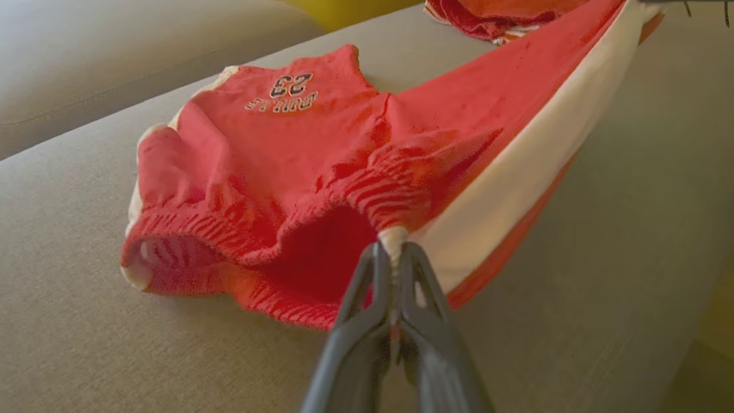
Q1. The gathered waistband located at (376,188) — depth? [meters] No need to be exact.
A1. 0.12 meters.

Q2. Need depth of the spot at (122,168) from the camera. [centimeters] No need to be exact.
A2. 33 centimeters from the camera.

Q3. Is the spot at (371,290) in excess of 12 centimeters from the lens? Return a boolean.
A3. false

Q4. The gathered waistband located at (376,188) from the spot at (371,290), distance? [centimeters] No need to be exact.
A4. It's about 4 centimeters.

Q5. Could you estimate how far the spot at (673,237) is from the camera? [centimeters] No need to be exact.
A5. Its depth is about 28 centimeters.

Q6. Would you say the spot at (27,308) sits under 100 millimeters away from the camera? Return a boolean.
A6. false

